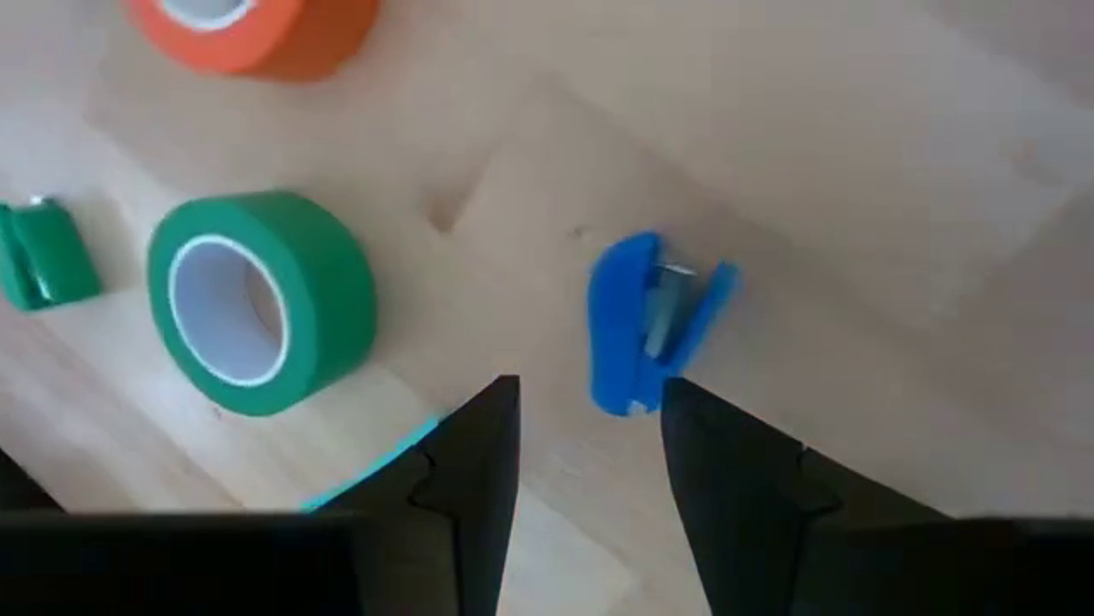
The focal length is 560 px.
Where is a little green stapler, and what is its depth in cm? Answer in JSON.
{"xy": [45, 254], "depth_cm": 19.1}
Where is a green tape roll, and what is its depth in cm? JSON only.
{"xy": [258, 300], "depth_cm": 16.8}
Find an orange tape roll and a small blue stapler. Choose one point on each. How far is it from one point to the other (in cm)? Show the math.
Orange tape roll: at (257, 31), depth ≈ 12.2 cm
Small blue stapler: at (646, 322), depth ≈ 11.8 cm
Difference in the image plane ≈ 10.7 cm
Depth difference = 12.2 − 11.8 = 0.4 cm
Total distance = √(difference in the image plane² + depth difference²) = √(10.7² + 0.4²) = 10.7 cm
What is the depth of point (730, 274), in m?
0.12
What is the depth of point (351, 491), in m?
0.06
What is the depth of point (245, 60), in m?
0.13
